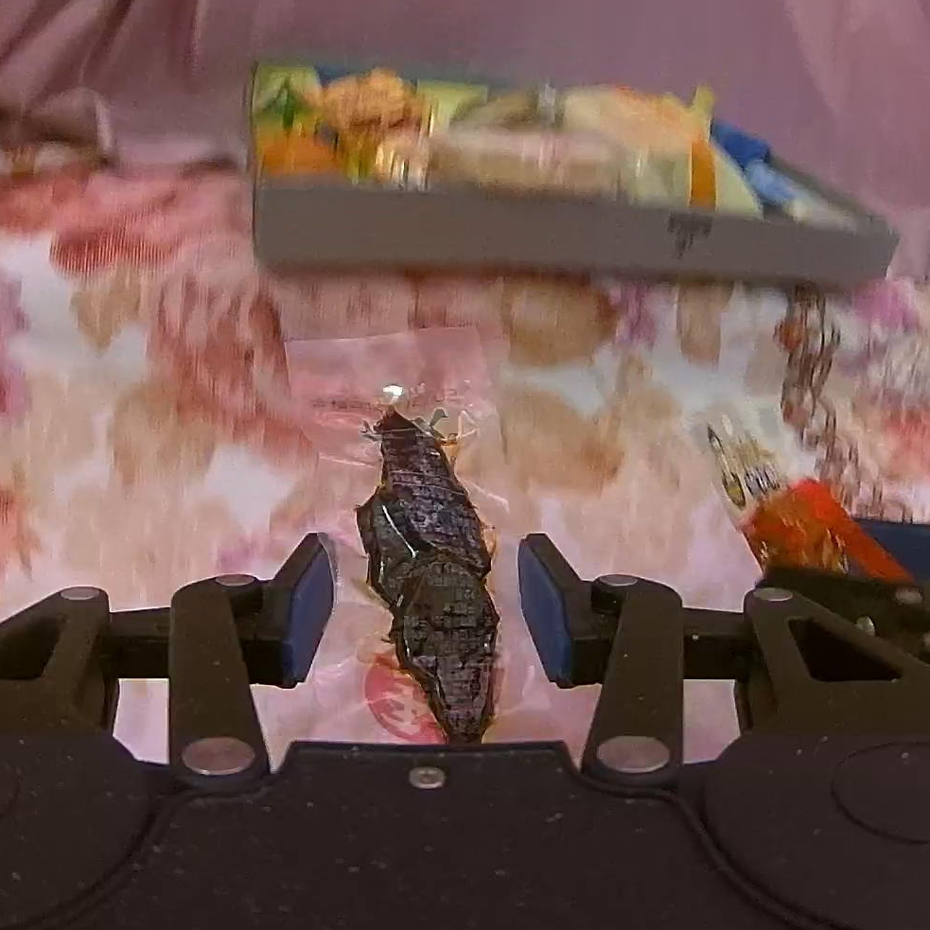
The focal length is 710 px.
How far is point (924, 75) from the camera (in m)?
0.508
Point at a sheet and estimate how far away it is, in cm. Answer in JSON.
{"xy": [48, 393], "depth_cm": 23.8}
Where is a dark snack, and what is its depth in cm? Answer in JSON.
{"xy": [421, 530], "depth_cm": 14.3}
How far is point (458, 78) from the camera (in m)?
0.470
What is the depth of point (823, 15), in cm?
52.1
